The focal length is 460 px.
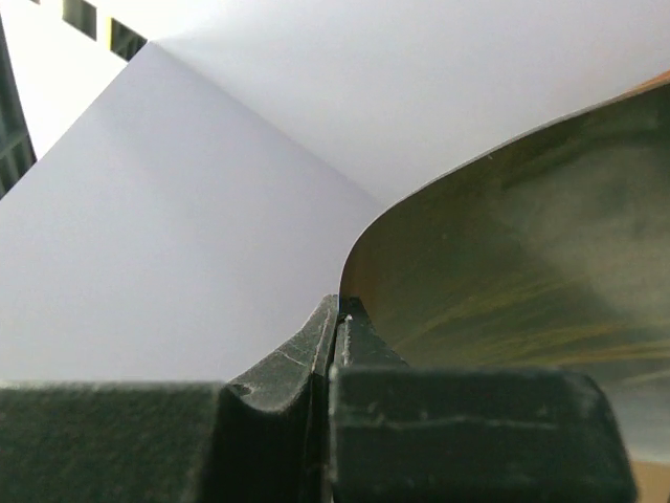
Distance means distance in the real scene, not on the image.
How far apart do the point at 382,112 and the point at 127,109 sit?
45.8 cm

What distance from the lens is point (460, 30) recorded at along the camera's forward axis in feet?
1.88

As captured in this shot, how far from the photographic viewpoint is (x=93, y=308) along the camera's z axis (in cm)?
73.7

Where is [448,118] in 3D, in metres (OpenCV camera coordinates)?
(0.180, -0.208, 0.704)

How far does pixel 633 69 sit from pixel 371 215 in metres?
0.57

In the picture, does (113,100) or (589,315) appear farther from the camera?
(113,100)

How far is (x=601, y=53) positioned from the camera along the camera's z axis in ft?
1.66

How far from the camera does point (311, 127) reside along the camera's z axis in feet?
2.93

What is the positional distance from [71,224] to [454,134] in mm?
636

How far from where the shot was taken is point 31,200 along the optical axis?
73.9cm

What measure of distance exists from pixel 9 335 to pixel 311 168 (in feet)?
1.91

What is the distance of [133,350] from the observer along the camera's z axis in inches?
29.29

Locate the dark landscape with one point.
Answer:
(588, 271)

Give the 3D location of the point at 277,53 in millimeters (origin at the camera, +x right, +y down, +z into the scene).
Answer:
(-95, -332, 767)

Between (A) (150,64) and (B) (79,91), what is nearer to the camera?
(A) (150,64)

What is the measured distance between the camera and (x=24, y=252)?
0.72m

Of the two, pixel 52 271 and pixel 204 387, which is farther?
pixel 52 271

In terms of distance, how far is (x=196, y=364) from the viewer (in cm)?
77.6
